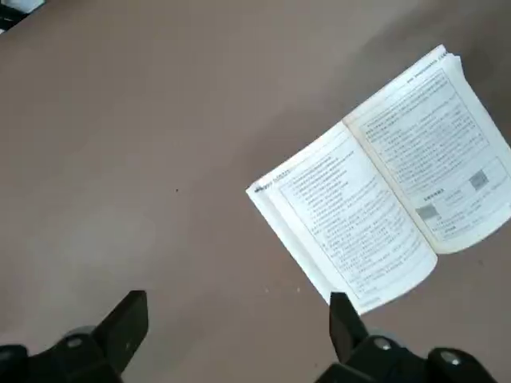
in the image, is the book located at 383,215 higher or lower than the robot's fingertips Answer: higher
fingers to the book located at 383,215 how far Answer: 30.6cm
